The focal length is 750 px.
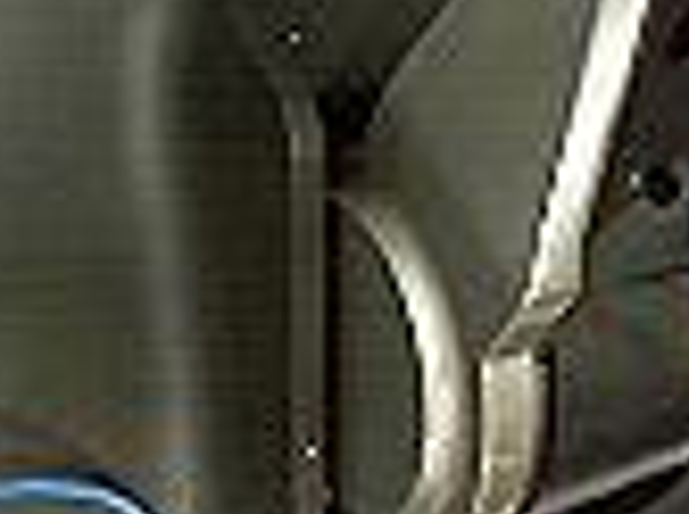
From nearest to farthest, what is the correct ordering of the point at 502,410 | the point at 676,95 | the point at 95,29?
the point at 676,95 → the point at 502,410 → the point at 95,29

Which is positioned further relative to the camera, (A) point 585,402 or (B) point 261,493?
(B) point 261,493

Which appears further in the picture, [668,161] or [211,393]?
[211,393]

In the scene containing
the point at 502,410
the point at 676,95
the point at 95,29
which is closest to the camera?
the point at 676,95

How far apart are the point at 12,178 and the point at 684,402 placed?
200 mm

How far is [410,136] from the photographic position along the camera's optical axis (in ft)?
0.627

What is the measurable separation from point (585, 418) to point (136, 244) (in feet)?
0.447

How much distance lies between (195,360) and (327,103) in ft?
0.360

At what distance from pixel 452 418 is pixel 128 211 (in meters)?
0.111

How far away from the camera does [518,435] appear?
0.606 feet

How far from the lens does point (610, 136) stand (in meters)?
0.157

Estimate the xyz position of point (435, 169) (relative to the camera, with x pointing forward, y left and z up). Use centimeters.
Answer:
(18.5, -2.3, 2.2)

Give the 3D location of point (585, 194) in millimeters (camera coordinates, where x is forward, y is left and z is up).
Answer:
(161, -52, 13)

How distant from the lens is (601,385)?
194mm

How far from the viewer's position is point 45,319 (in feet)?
0.700

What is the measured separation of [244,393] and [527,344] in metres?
0.091

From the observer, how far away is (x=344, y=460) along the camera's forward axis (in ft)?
0.733

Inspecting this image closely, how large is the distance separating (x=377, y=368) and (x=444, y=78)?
78 mm

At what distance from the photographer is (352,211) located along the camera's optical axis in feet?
0.662

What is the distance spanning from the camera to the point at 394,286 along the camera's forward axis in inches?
7.50

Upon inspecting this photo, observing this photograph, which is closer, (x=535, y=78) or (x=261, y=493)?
(x=535, y=78)

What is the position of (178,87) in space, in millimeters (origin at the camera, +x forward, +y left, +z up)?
(219, 48, 49)

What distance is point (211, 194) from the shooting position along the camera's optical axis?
0.718 feet
